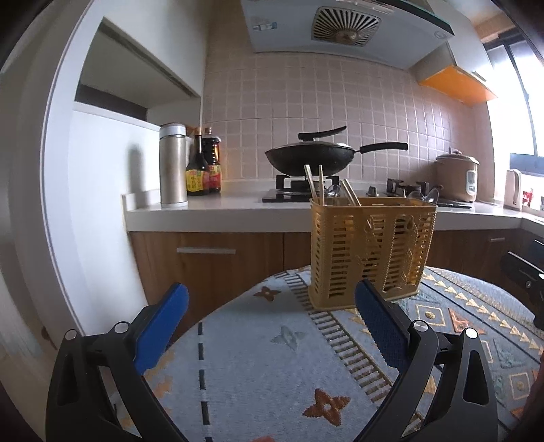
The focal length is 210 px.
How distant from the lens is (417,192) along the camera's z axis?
627mm

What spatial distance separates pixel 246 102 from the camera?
898 millimetres

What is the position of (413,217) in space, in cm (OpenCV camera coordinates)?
(18.7, -1.1, 22.9)

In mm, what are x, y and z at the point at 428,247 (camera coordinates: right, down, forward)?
(232, 32, 245)

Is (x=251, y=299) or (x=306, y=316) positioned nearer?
(x=306, y=316)

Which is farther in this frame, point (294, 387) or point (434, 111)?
point (434, 111)

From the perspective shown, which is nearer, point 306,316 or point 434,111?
point 306,316

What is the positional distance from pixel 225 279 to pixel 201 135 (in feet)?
1.874

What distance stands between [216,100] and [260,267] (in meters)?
0.884

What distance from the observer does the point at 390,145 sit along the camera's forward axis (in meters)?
0.571

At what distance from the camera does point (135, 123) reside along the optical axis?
0.436 m

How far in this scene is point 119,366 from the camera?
4.3 centimetres

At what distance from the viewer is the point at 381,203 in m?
0.294

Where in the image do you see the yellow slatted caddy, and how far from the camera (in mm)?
(371, 252), 242 mm

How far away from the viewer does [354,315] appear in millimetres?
247

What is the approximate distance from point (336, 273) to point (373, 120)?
3.217 ft

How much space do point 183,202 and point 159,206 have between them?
76 millimetres

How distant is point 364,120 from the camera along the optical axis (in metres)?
0.892
